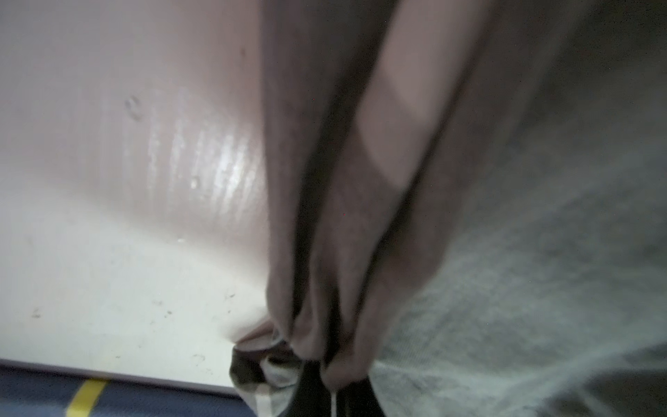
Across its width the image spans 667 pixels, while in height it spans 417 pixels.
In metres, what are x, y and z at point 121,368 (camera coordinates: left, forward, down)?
(0.106, 0.115, 0.076)

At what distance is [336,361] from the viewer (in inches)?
2.75

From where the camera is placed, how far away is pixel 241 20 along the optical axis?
0.038m

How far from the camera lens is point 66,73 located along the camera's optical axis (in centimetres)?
4.1

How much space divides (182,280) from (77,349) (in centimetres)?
7.6

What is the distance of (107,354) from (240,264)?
92 millimetres

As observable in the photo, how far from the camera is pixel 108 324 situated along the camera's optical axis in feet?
0.295

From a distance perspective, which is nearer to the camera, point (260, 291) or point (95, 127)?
point (95, 127)

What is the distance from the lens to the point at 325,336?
7.2 centimetres

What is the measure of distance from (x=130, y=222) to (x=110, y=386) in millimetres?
119

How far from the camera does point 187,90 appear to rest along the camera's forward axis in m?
0.044

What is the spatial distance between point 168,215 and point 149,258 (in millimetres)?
19

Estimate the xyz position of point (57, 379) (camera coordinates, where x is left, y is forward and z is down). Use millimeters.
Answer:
(133, 112, 78)

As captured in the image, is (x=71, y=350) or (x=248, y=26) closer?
(x=248, y=26)

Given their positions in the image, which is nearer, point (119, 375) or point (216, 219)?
point (216, 219)

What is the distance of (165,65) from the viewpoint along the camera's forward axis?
41 mm

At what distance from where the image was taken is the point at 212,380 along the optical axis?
13.1cm

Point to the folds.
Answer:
[325,216]
